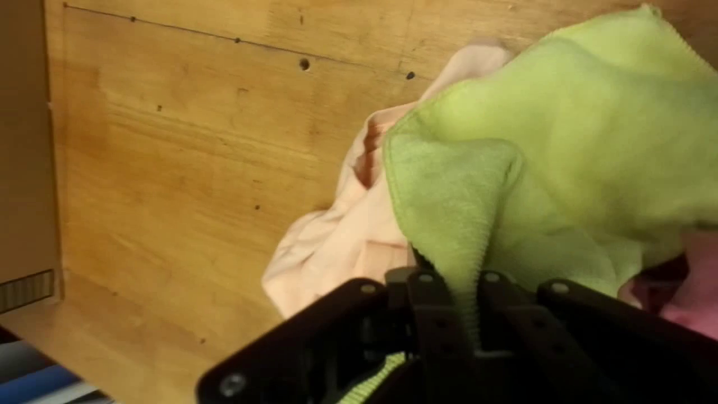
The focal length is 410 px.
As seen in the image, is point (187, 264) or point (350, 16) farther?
point (187, 264)

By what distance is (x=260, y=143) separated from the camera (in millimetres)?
366

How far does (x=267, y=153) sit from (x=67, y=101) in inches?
10.79

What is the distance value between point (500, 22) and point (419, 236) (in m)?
0.195

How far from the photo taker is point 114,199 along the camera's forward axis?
45.8 cm

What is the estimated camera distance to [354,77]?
320 millimetres

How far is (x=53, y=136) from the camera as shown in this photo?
1.579ft

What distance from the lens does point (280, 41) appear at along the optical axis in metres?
0.340

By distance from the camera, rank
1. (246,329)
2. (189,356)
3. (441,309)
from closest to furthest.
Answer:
(441,309), (246,329), (189,356)

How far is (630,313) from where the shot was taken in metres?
0.109

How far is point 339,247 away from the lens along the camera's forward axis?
11.36 inches

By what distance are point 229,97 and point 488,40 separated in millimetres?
226

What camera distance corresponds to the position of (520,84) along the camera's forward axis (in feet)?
0.588

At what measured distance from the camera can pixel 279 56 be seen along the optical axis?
34.3 cm

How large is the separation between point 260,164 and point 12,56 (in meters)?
0.307

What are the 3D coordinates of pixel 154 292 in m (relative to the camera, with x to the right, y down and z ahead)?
(-0.229, 0.097, 0.456)

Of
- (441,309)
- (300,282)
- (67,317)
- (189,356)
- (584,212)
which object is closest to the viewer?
(441,309)

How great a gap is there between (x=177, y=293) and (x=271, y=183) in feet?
0.589

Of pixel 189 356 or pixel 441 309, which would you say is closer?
pixel 441 309

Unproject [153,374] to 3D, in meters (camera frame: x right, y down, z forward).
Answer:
(-0.241, 0.198, 0.479)

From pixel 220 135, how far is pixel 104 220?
8.00 inches

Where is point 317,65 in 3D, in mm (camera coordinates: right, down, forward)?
(-35, -112, 331)

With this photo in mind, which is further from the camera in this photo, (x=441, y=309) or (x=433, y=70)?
(x=433, y=70)
